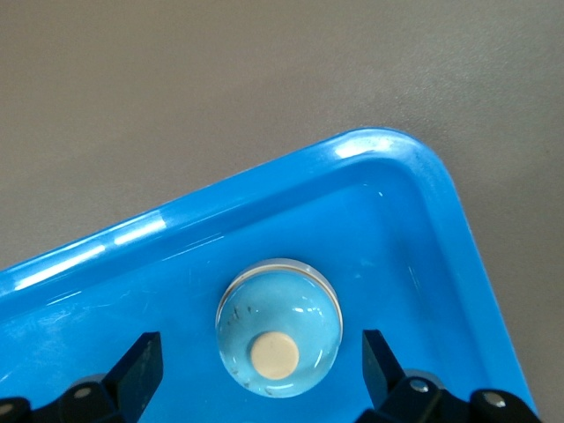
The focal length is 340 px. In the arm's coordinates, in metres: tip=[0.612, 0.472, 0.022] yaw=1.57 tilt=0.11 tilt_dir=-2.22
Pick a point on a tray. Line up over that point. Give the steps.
Tray: at (361, 204)
Where the gripper would land: (261, 337)
Gap right in the image: about 0.050 m
Gap up in the image: about 0.063 m
Image right, in the arm's axes = (cos(yaw), sin(yaw)) = (cos(1.57), sin(1.57)) = (0.001, 1.000)
Image up, in the arm's axes = (-sin(yaw), cos(yaw)) = (-1.000, 0.001)
Move = gap right * image right + gap up * image up = 0.050 * (0.001, 1.000) + 0.063 * (-1.000, 0.001) = (-0.063, 0.050) m
Target = tip + move = (0.612, 0.472) + (-0.063, 0.050) = (0.549, 0.522) m
Length of the move = sqrt((-0.063)^2 + 0.050^2) = 0.080 m
Lined up before the move (within 0.02 m)? 0.080 >= 0.02, so no
